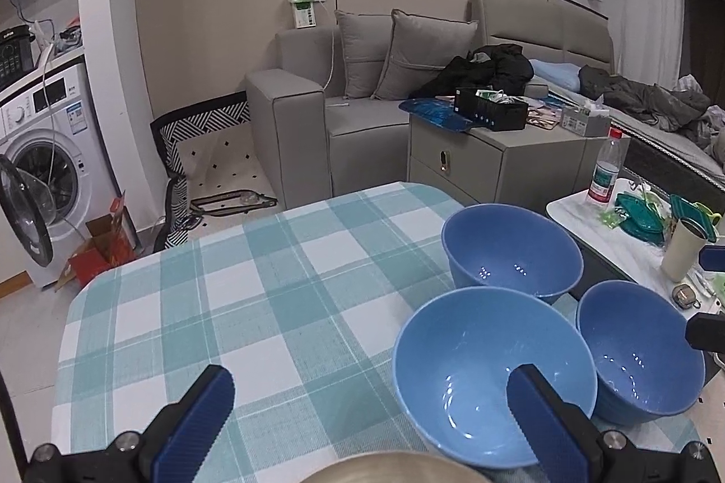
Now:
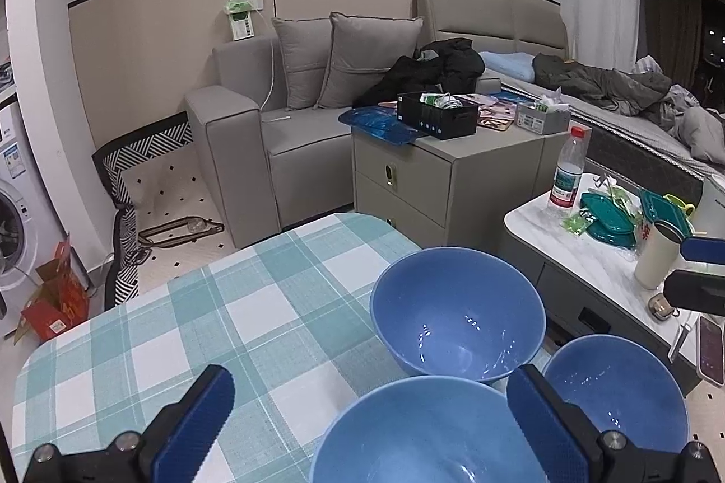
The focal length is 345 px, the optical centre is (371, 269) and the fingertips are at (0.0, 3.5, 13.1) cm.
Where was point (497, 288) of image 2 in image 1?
[544, 242]
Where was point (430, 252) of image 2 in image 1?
[489, 206]
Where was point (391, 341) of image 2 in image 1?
[457, 269]
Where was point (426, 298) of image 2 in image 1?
[484, 245]
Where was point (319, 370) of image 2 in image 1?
[386, 298]
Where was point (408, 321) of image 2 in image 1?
[468, 261]
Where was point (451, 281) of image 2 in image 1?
[505, 233]
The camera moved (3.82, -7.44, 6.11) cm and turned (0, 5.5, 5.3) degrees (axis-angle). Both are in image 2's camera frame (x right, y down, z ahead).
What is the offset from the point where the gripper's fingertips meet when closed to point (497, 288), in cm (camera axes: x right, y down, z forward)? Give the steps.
Match in image 1: (544, 242)
Lens distortion: too large to triangulate
Depth by eye: about 35.6 cm
Right of the camera: about 13.6 cm
Down from the camera: about 2.0 cm
Offset = (right, down, depth) - fingertips = (13.6, 2.0, 35.6) - (0.0, 3.5, 13.1) = (13.6, -1.5, 22.5) cm
Between the fingers? no
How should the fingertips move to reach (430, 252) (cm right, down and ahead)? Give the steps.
Match in image 1: (489, 206)
Lens distortion: too large to triangulate
Depth by eye: about 37.0 cm
Right of the camera = (x - centre x) * depth / focal length = (430 - 371) * 37.0 / 345 = 6.3 cm
Down from the camera = (y - centre y) * depth / focal length = (252 - 269) * 37.0 / 345 = -1.8 cm
Offset = (right, down, depth) - fingertips = (6.3, -1.8, 37.0) - (0.0, 3.5, 13.1) = (6.3, -5.3, 23.9) cm
Between the fingers? no
